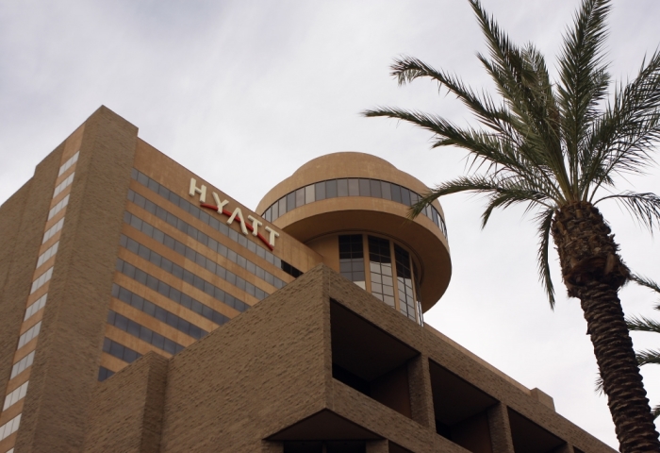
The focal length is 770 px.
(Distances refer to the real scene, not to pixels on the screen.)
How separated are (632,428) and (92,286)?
32.6 meters

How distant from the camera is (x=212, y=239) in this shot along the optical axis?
52.9 metres

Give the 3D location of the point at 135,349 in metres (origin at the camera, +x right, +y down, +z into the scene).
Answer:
(-11.06, 6.99, 43.66)

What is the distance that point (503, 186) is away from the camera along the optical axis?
76.4 feet

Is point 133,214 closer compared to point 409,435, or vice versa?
point 409,435

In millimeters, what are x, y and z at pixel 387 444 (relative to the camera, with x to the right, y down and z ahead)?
(1933, 7245, 25609)

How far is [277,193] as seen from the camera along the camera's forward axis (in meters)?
62.7

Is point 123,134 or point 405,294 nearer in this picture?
point 123,134

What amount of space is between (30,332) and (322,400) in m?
24.4

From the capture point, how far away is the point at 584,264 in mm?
20031

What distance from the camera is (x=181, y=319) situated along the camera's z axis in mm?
47562

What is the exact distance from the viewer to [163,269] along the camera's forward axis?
48.2 meters

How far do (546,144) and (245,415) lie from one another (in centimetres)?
1351

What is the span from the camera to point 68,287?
42.2m

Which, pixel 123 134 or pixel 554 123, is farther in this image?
pixel 123 134

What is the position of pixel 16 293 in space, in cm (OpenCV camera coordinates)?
(-1870, 402, 4581)

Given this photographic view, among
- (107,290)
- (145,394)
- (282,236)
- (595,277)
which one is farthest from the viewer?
(282,236)

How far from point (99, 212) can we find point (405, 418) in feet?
86.2

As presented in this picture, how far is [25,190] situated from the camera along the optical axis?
2092 inches

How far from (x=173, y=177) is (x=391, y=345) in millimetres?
27570

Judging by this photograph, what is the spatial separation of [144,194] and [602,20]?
114ft

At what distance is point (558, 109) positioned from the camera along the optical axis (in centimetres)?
2286

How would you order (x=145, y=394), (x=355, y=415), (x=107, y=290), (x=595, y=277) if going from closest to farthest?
(x=595, y=277) < (x=355, y=415) < (x=145, y=394) < (x=107, y=290)
